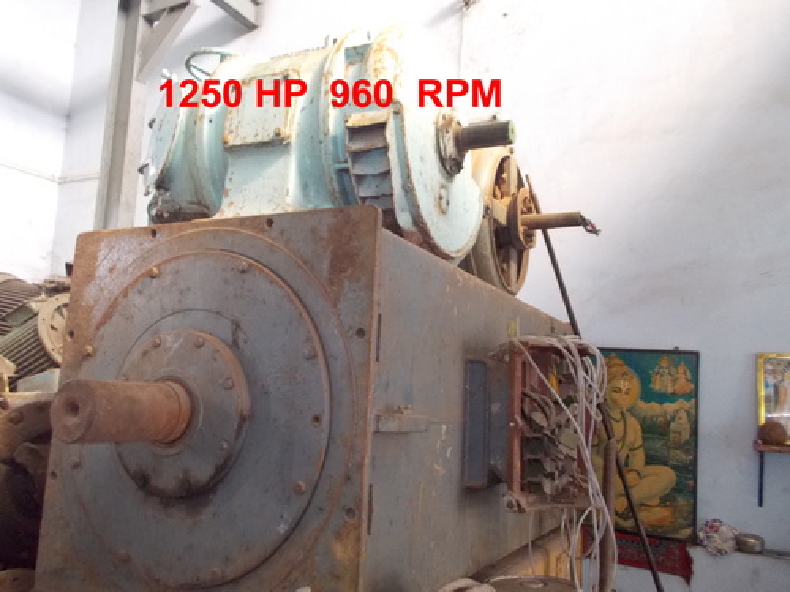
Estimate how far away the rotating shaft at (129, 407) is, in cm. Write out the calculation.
Edge pixels: (50, 411), (191, 411)
True size ≈ 34.9 cm
Size in pixels = 191 − 50 = 141 px
Focal length ≈ 660 px
Depth = focal length × true size / size in pixels = 660 × 34.9 / 141 = 163.4 cm
